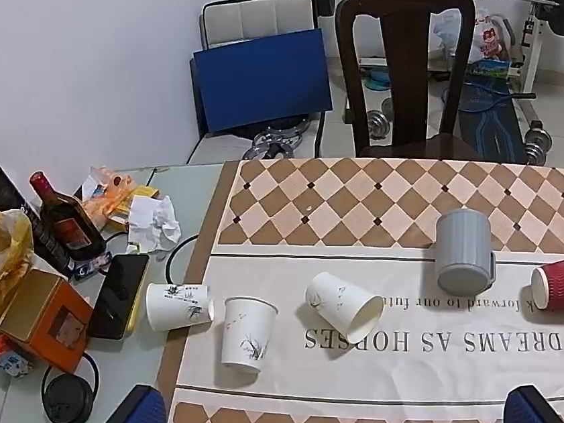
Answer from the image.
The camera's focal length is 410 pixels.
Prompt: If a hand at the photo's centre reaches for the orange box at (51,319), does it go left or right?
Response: left

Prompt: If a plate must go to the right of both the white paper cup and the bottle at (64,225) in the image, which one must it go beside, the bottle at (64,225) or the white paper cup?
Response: the white paper cup

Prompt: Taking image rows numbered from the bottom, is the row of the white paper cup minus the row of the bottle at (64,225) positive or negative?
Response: negative

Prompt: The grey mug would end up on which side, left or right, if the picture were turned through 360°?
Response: right

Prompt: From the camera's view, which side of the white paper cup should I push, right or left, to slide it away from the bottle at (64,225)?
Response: left

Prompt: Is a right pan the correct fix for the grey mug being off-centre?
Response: yes

